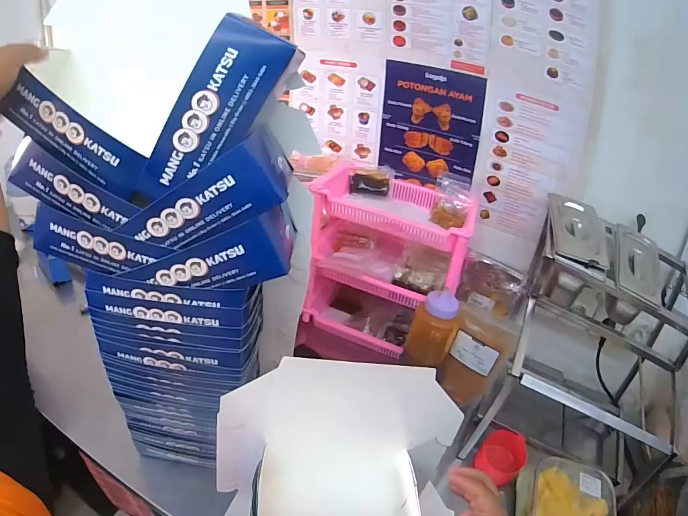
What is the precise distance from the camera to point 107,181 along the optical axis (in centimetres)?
30.3

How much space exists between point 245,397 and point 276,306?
0.152 m

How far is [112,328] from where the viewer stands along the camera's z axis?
385 millimetres

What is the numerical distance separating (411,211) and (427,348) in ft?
0.924

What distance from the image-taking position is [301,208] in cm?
45.6

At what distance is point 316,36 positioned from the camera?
2.674 ft

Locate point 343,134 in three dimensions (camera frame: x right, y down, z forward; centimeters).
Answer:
(1.0, -27.5, 90.3)

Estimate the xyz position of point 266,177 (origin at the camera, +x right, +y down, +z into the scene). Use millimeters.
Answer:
(-61, -65, 325)

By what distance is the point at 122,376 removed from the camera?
1.426ft

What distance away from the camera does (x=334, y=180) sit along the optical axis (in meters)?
0.882

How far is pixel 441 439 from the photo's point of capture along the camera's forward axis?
0.467 meters

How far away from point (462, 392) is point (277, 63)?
0.738 metres

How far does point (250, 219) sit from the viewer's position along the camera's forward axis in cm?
33.4

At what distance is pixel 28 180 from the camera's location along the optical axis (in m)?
0.294

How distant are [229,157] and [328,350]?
64.7cm

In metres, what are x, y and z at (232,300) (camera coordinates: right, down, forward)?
(-0.104, 0.040, 0.373)

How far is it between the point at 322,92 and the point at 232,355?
0.666 m
